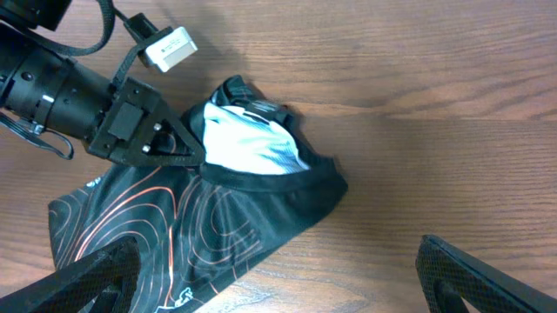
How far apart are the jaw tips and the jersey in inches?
7.4 inches

